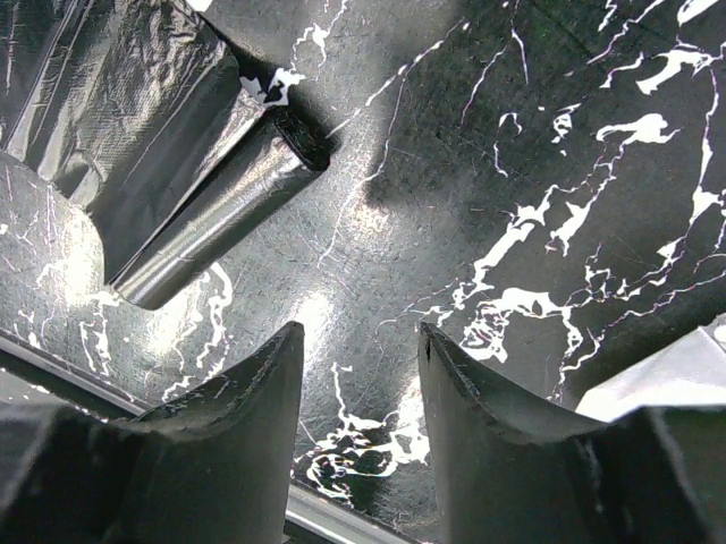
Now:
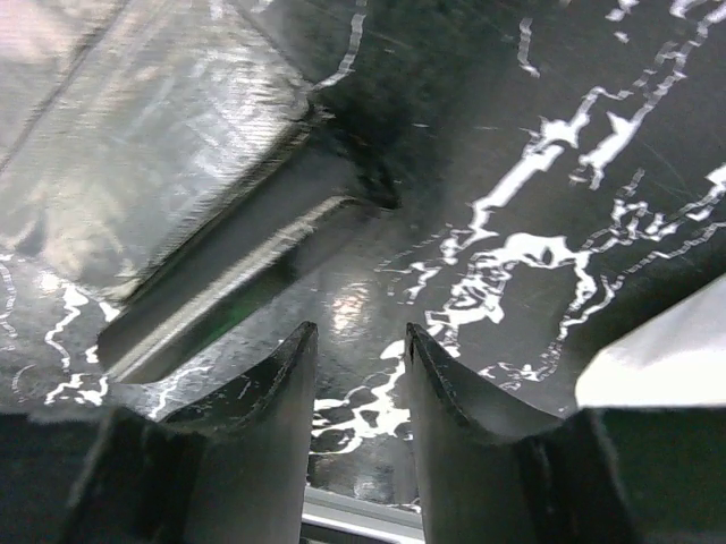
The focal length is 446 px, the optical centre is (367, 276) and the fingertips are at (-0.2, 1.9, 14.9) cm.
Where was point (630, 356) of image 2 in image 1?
[609, 394]
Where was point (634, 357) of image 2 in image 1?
[612, 395]
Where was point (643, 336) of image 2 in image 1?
[621, 379]
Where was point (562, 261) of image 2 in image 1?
[549, 312]
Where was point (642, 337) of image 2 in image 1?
[620, 380]
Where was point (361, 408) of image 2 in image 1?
[396, 432]
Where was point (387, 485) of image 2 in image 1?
[421, 517]
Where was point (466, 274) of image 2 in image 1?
[474, 319]
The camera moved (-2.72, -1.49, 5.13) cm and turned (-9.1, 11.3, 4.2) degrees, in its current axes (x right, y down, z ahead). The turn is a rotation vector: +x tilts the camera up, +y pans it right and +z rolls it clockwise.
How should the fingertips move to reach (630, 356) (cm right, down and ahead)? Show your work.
Match in image 1: (609, 394)
Lens distortion: small
Without the rotation = (609, 394) rotated by (9.1, -11.3, -4.2) degrees = (505, 301)
Parallax in x = 505 - 630 = -125 px
Pixels from centre = 505 - 367 = 138 px
Depth = (focal length · move right - pixels from centre · move ahead) / parallax = (446 · (-2.72) - 138 · 5.13) / (-125) = (-1213.12 - 707.94) / (-125) = -1921.06 / (-125) = 15.4 cm
Right of the camera = (x - centre x) · depth / focal length = (630 - 367) · 15.4 / 446 = 9.1 cm
Down from the camera = (y - centre y) · depth / focal length = (356 - 276) · 15.4 / 446 = 2.8 cm
Offset = (right, down, depth) - fingertips = (9.1, 2.8, 15.4) - (-0.2, 1.9, 14.9) = (9.3, 0.9, 0.5) cm
Would the fingertips close on that exact spot? no
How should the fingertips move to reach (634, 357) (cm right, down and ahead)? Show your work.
Match in image 1: (612, 395)
Lens distortion: small
Without the rotation = (612, 395) rotated by (9.1, -11.3, -4.2) degrees = (508, 302)
Parallax in x = 508 - 634 = -126 px
Pixels from centre = 508 - 367 = 141 px
Depth = (focal length · move right - pixels from centre · move ahead) / parallax = (446 · (-2.72) - 141 · 5.13) / (-126) = (-1213.12 - 723.33) / (-126) = -1936.45 / (-126) = 15.4 cm
Right of the camera = (x - centre x) · depth / focal length = (634 - 367) · 15.4 / 446 = 9.2 cm
Down from the camera = (y - centre y) · depth / focal length = (357 - 276) · 15.4 / 446 = 2.8 cm
Offset = (right, down, depth) - fingertips = (9.2, 2.8, 15.4) - (-0.2, 1.9, 14.9) = (9.4, 0.9, 0.5) cm
Would the fingertips close on that exact spot? no
